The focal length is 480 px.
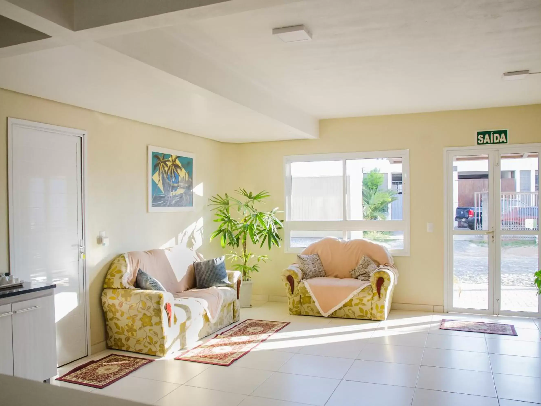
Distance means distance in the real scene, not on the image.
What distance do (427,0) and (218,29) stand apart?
1.36m

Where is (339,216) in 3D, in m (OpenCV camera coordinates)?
(1.00, 0.19, 6.94)

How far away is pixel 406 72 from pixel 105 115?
9.88 ft

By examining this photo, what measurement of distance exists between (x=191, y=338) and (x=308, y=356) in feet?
4.02

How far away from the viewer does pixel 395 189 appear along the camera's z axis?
6.65 meters

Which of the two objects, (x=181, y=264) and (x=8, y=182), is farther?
(x=181, y=264)

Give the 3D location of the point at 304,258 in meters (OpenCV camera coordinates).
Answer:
(0.46, 0.75, 6.50)

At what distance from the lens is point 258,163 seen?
24.0 feet

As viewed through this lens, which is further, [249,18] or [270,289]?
[270,289]

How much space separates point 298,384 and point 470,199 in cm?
374

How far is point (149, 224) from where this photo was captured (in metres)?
5.58

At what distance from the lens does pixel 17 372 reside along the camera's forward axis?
3259mm

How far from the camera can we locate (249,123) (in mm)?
5597

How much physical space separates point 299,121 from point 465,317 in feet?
10.6

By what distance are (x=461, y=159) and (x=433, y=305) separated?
1.97 m

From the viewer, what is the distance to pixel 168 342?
452cm

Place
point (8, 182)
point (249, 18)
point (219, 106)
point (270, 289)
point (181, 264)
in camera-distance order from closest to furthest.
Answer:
point (249, 18) → point (8, 182) → point (219, 106) → point (181, 264) → point (270, 289)

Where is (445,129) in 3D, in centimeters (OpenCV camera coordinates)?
(231, -97, 638)

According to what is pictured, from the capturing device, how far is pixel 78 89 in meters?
3.82

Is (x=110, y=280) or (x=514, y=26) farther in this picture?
(x=110, y=280)

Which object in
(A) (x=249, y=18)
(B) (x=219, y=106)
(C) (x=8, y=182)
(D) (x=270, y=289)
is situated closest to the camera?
(A) (x=249, y=18)

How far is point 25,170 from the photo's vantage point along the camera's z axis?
13.1 feet

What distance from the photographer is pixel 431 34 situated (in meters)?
3.44
